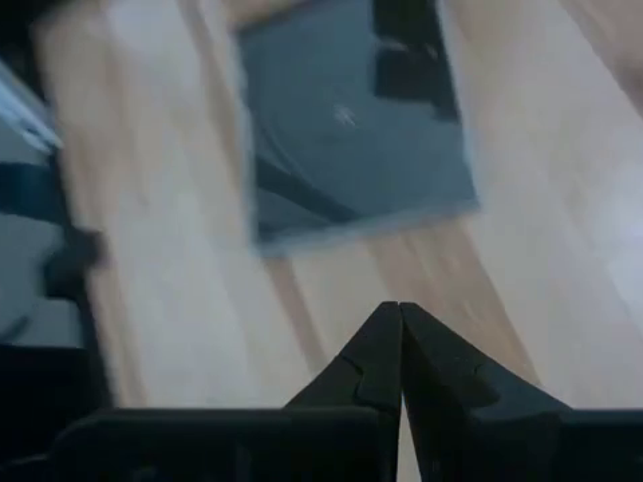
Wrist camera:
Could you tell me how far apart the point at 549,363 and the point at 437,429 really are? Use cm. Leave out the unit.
13.3
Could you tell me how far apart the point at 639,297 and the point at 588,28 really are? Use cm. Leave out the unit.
12.4
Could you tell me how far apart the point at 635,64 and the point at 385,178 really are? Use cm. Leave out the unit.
12.2
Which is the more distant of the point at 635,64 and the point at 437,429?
point at 635,64
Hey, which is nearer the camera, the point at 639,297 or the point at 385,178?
point at 639,297
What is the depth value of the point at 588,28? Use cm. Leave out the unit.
19.1
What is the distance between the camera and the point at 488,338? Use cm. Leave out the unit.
18.9
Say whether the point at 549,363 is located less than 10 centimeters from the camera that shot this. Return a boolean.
false
